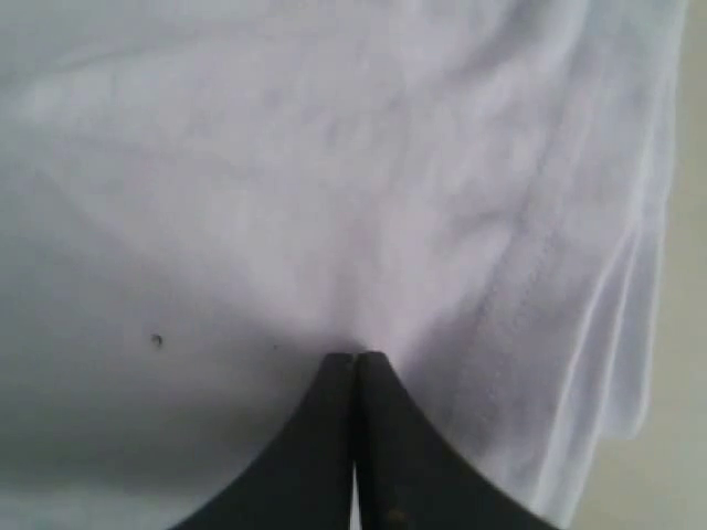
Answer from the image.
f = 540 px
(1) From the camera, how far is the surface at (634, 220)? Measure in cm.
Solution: approximately 12.3cm
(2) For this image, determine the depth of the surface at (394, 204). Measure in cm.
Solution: approximately 12.3cm
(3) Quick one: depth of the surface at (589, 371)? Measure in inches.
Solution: approximately 4.8in
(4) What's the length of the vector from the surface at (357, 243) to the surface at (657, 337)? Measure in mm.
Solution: approximately 70mm
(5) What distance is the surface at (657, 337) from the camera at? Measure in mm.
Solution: approximately 123mm
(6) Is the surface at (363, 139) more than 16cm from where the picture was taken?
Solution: nope
